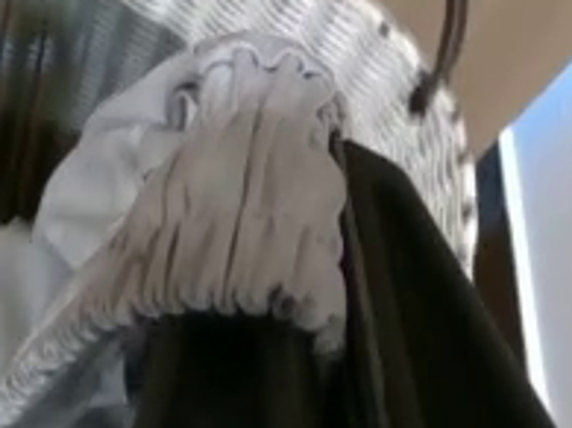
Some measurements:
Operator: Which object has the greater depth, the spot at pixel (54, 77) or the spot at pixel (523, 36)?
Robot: the spot at pixel (523, 36)
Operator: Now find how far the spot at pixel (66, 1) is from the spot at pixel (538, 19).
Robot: ~20.3 in
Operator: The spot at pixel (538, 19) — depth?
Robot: ~39.0 in
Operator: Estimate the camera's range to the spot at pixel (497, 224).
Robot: ~43.4 in
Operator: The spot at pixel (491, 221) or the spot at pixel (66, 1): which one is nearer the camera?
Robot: the spot at pixel (66, 1)
